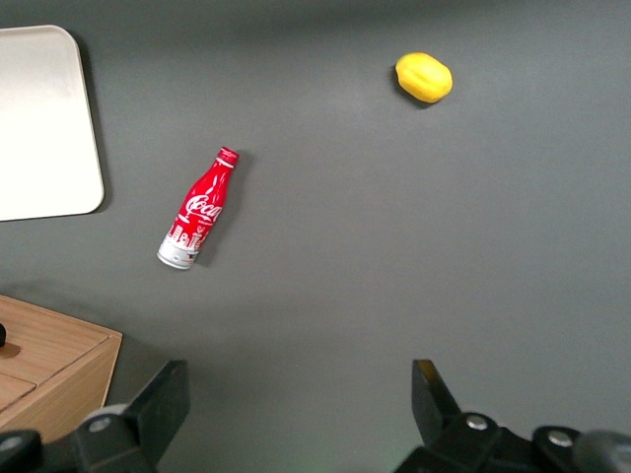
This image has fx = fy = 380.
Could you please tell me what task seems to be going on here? Possibly picking up tabletop objects
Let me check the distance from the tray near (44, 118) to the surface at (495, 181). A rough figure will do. 27 inches
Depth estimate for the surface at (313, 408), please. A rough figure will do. 25 inches
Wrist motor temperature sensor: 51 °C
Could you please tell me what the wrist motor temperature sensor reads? The wrist motor temperature sensor reads 51 °C.
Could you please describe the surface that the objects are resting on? A plain, smooth grey surface
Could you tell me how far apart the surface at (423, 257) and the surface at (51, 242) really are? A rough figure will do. 23 inches
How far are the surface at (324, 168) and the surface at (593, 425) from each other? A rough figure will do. 25 inches
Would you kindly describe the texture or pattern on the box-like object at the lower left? Light brown wood grain
